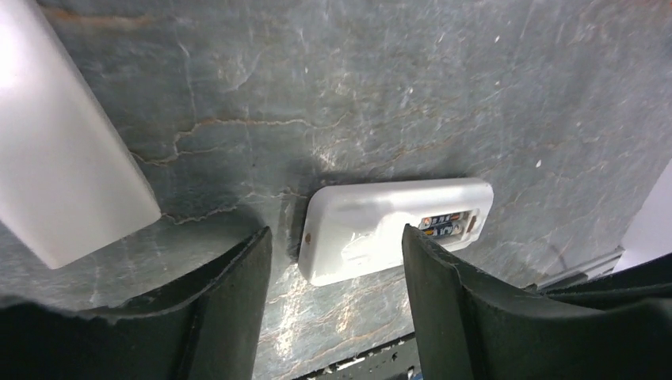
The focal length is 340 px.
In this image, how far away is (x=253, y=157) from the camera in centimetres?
13.2

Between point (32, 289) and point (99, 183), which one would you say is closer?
point (99, 183)

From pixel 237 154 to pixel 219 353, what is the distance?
70mm

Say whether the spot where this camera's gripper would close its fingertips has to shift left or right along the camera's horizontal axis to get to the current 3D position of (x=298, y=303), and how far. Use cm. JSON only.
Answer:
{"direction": "left", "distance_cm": 2.1}

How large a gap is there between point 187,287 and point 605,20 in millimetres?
311

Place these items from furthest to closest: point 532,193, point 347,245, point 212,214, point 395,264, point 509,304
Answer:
1. point 532,193
2. point 395,264
3. point 347,245
4. point 212,214
5. point 509,304

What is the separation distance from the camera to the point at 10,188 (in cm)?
7.4

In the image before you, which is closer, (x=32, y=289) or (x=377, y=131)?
(x=32, y=289)

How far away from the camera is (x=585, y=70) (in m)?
0.254

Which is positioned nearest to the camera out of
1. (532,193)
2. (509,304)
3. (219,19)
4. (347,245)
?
(509,304)

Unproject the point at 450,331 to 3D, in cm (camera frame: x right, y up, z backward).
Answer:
(2.7, -3.5, -8.4)

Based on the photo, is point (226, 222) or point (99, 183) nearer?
point (99, 183)

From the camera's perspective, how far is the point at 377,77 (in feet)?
0.487

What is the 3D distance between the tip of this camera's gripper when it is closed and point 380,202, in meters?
0.028

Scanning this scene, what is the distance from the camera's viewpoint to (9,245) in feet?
0.326

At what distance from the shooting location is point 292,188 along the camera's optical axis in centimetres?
14.8

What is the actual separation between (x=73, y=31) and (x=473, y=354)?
0.124 metres

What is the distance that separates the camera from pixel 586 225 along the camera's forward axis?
1.421 feet

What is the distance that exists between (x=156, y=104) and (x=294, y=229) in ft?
0.257

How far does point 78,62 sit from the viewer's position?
91mm

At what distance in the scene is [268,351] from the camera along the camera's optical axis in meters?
0.186

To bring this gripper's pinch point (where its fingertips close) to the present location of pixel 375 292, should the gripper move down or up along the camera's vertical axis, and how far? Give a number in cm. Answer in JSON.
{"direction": "down", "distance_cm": 4.7}

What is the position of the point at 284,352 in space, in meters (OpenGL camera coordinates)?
(-0.032, -0.093, -0.194)

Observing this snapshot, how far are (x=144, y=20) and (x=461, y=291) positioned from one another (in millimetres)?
111

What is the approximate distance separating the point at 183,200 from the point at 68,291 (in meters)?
0.047

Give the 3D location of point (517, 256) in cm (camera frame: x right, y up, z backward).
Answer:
(17.7, -6.6, -34.0)

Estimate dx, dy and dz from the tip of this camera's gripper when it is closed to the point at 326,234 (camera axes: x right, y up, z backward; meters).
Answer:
(-0.004, 0.000, -0.002)
